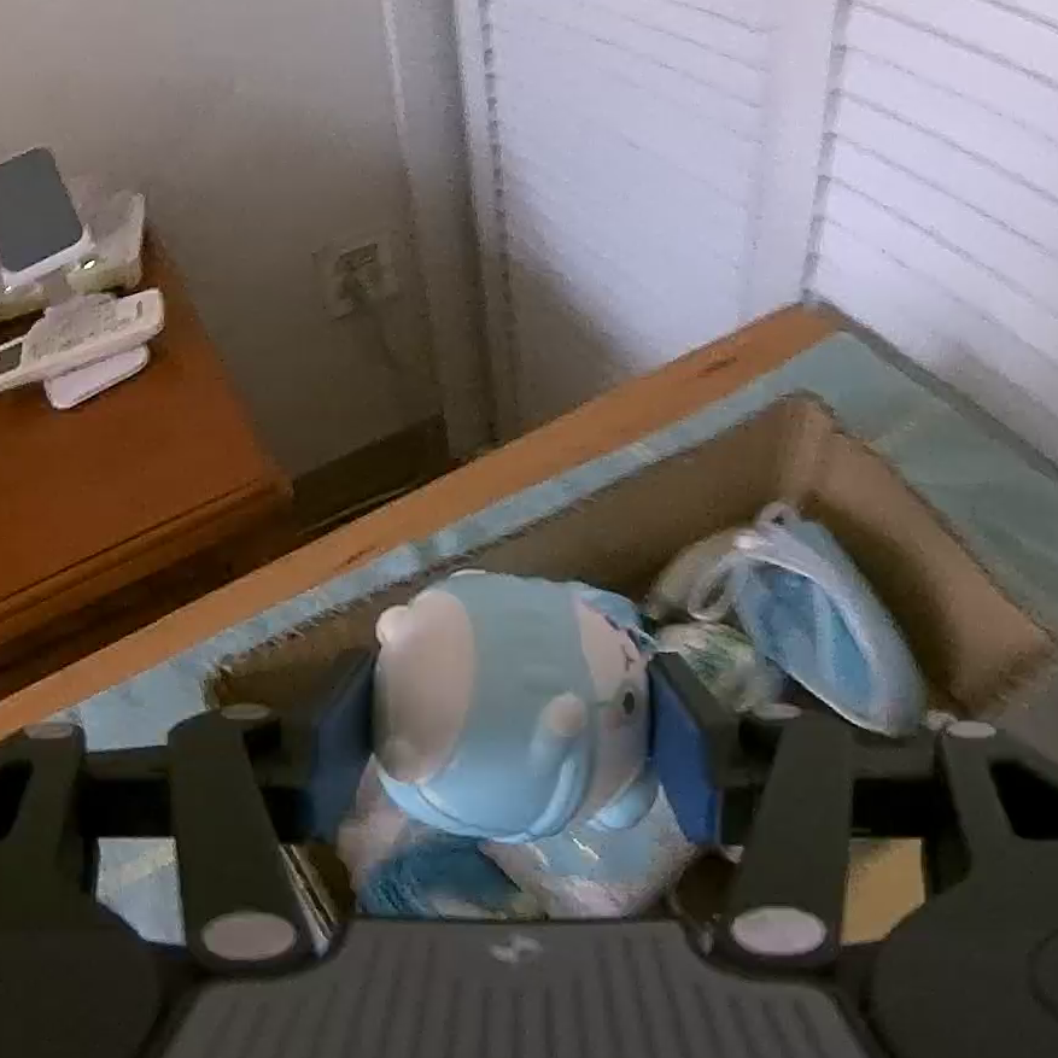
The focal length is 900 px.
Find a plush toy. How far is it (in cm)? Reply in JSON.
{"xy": [513, 690], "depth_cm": 13.3}
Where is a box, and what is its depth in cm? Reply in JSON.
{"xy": [614, 538], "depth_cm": 30.2}
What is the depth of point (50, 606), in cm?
44.2
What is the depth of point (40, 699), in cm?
32.1
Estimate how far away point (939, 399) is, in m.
0.413
